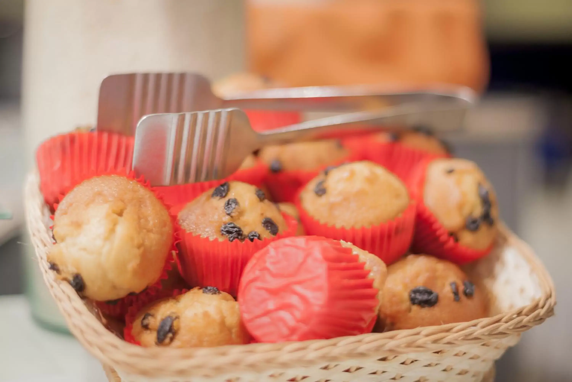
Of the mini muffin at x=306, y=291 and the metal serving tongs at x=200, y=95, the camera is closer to the mini muffin.
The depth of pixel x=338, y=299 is 28.3 cm.
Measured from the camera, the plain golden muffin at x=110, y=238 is 29.1 cm away.
